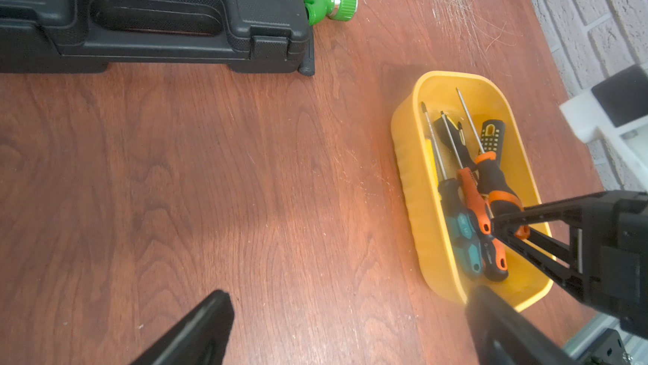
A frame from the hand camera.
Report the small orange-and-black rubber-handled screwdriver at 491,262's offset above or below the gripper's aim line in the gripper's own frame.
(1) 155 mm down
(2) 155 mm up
1

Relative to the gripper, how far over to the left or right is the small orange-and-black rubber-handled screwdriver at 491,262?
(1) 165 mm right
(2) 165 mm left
1

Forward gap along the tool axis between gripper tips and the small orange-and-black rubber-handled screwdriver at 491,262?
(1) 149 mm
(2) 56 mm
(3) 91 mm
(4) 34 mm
1

